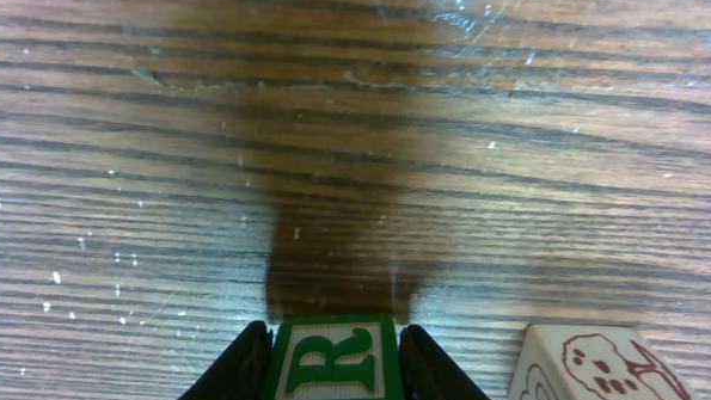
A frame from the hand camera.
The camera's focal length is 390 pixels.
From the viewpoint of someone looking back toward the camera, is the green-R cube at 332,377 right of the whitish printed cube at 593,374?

yes

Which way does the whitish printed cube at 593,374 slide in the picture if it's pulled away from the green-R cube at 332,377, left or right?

right

